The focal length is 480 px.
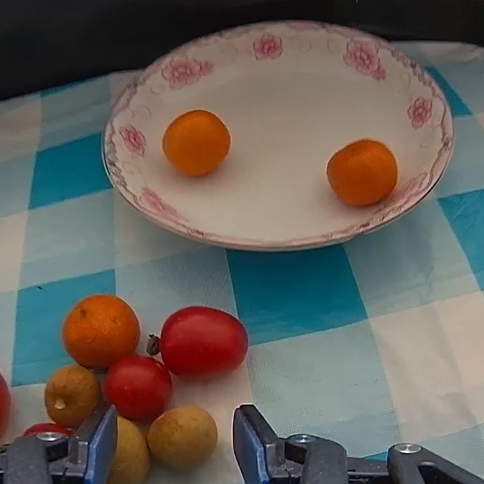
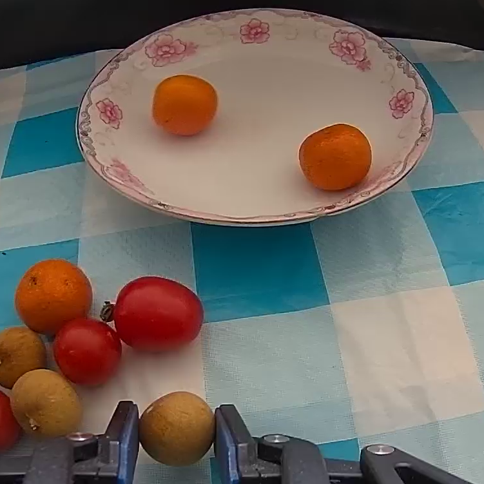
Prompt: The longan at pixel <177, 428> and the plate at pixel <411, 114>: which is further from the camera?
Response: plate

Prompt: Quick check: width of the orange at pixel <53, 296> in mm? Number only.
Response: 33

